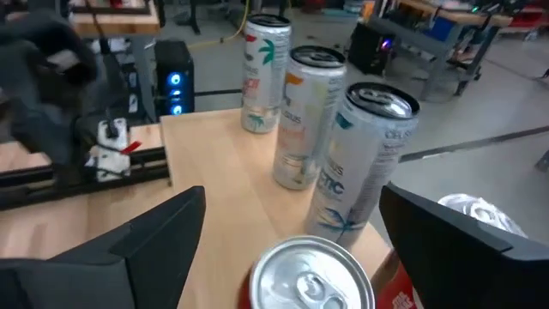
<question>how much sideways and how much vertical for the gripper to target the slim can located at (376, 114)
A rough figure will do.</question>
<answer>Translate 6 cm to the right and 1 cm up.</answer>
<question>From the fingertips, how far forward (along the gripper axis) is the slim can located at (376, 114)? A rough figure will do.</question>
<answer>I'd say 9 cm.</answer>
